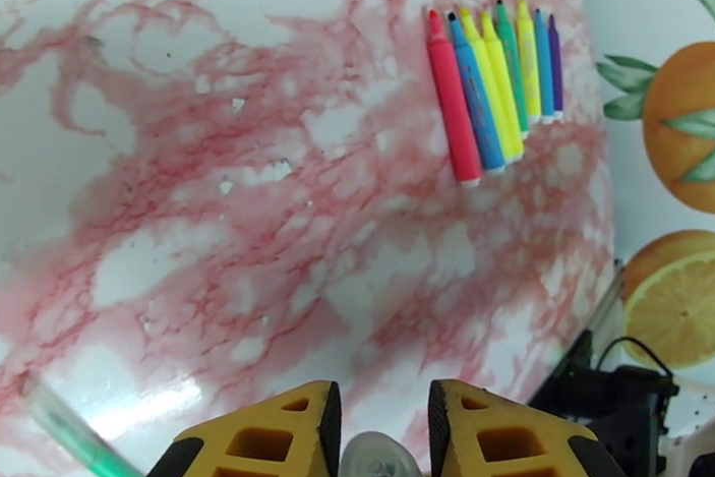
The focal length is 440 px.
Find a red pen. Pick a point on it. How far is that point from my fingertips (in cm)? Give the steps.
Where the fingertips would meet: pixel (396, 397), depth ≈ 9.0 cm
Red pen: pixel (466, 166), depth ≈ 29.3 cm
Ahead = object depth - fingertip depth = 29.3 - 9.0 = 20.3 cm
Right of the fingertips ≈ 5.3 cm
Down from the fingertips ≈ -6.1 cm
Total distance = √(ahead² + right² + down²) = √(20.3² + 5.3² + (-6.1)²) = 21.8 cm
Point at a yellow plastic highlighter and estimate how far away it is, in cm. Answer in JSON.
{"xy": [469, 26], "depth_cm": 30.0}
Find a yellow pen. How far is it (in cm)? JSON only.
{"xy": [526, 33], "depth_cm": 36.4}
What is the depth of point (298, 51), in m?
0.21
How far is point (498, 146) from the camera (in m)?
0.31
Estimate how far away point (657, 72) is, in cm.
54.6
